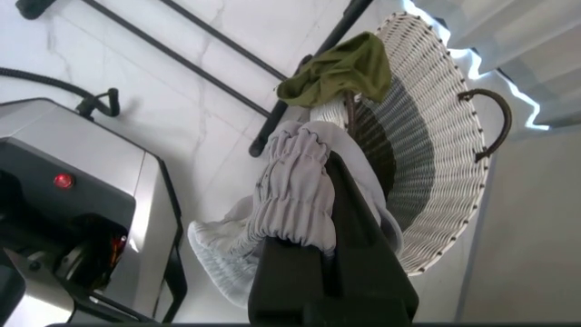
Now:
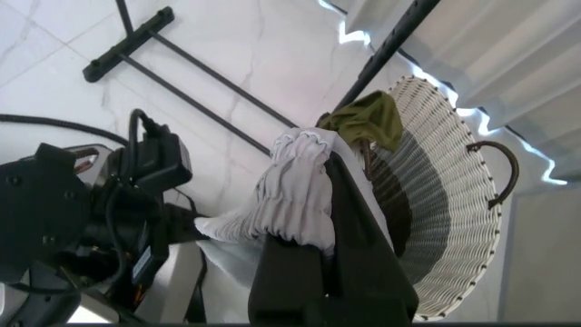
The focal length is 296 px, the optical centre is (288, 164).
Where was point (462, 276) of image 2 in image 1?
[443, 230]
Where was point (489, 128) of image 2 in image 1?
[480, 71]
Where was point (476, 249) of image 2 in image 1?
[459, 203]
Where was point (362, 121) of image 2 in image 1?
[347, 69]
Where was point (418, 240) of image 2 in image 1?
[401, 191]
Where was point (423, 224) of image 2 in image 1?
[407, 175]
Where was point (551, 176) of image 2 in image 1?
[535, 122]
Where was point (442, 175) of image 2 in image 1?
[430, 125]
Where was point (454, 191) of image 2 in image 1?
[441, 142]
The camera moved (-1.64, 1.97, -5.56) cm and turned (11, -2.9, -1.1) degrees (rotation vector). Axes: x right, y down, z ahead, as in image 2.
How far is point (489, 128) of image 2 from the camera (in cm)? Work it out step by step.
Same point in image 1: (480, 71)
Lens distortion: small
Without the rotation = (480, 71) rotated by (-11, 2.9, 1.1) degrees = (495, 132)
Disparity in x = 495 − 489 = 6 px, too small to triangulate
Depth by eye ≈ 133.8 cm
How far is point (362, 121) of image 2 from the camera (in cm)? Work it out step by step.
Same point in image 1: (347, 69)
Lens distortion: small
Without the rotation = (347, 69) rotated by (-11, 2.9, 1.1) degrees = (361, 129)
Disparity in y = 129 − 121 = 8 px, too small to triangulate
Depth by eye ≈ 54.1 cm
